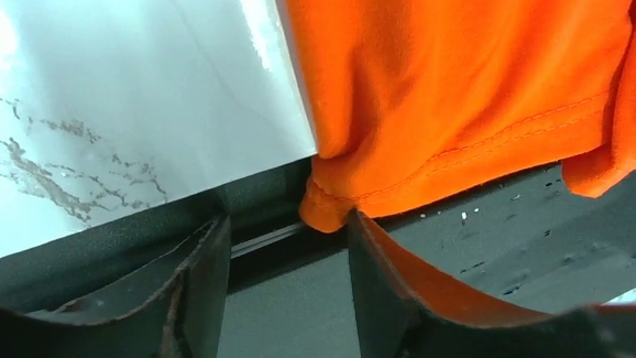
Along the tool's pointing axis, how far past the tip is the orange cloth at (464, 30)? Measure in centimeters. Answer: About 2.8 centimeters, forward only.
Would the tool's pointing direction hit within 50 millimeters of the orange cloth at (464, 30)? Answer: No
